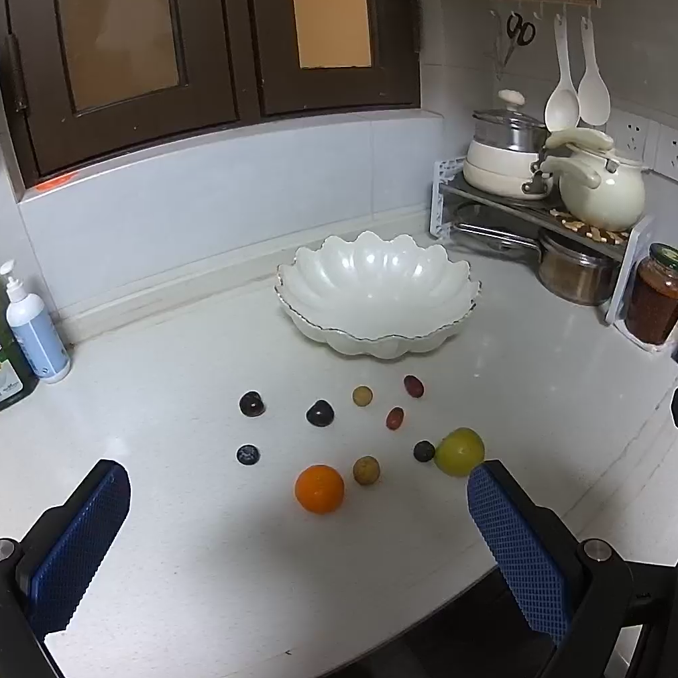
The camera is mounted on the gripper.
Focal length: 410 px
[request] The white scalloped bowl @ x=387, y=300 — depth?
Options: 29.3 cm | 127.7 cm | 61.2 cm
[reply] 61.2 cm
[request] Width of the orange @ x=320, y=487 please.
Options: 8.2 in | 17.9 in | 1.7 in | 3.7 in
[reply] 1.7 in
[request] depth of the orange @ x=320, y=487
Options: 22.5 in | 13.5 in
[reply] 13.5 in
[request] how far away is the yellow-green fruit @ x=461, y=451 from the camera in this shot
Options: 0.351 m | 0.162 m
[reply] 0.351 m
